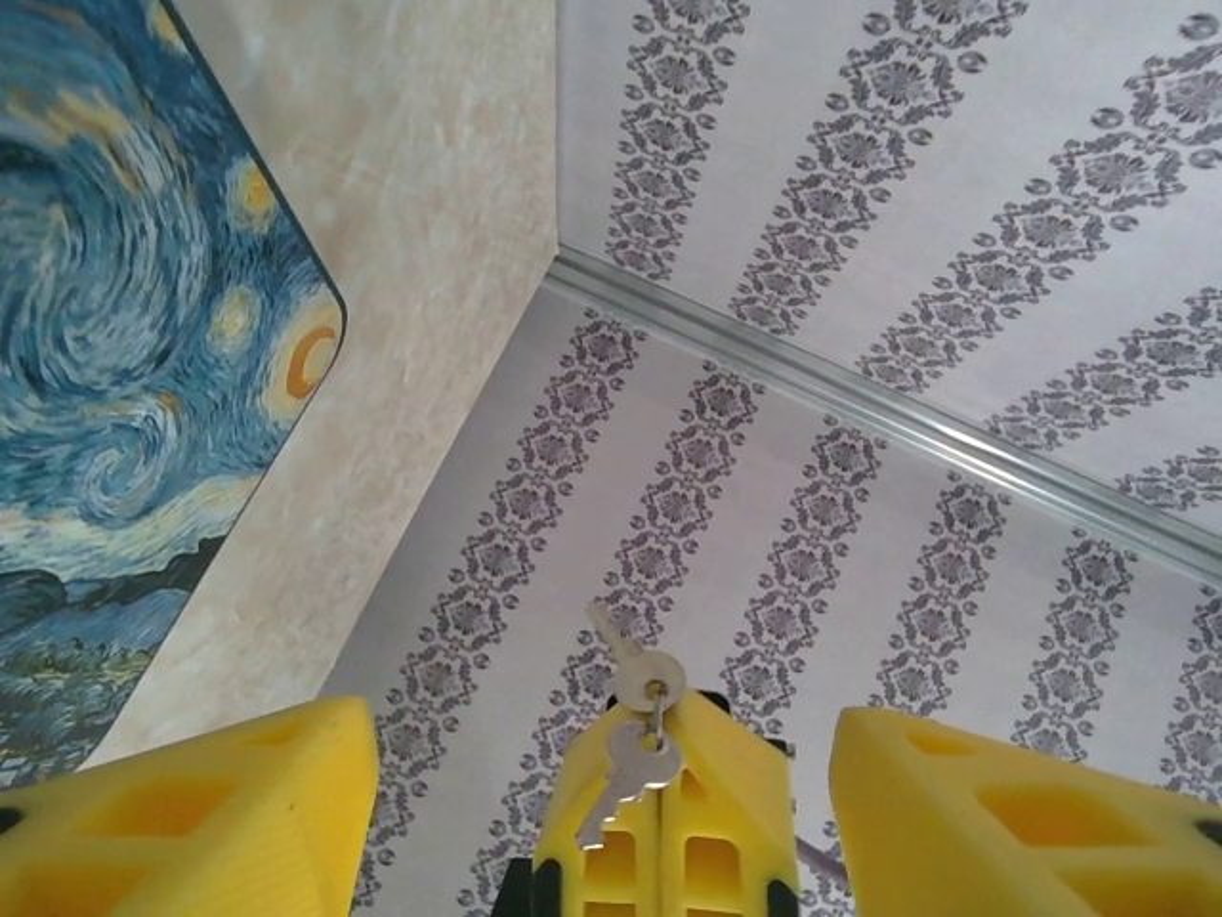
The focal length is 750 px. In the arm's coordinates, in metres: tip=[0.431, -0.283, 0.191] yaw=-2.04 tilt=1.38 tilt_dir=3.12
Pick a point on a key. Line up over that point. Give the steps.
Key: at (642, 768)
Going straight down, the gripper lands: left of the picture
Gap right in the picture ≈ -0.016 m (measured parallel to the ground, though from here the point appears right of the landing spot)
Gap up in the picture ≈ -0.046 m
Picture right, in the arm's axes = (cos(yaw), sin(yaw)) = (cos(-2.04), sin(-2.04)) = (-0.452, -0.892)
Picture up, in the arm's axes = (-sin(yaw), cos(yaw)) = (0.892, -0.452)
Move = gap right · picture right + gap up · picture up = -0.016 · (-0.452, -0.892) + (-0.046) · (0.892, -0.452) = (-0.034, 0.035) m
Goal = tip + move = (0.431, -0.283) + (-0.034, 0.035) = (0.397, -0.248) m
Distance to move = √((-0.034)² + 0.035²) = 0.049 m
Lined up before moving (within 0.02 m)? 0.049 ≥ 0.02, so no
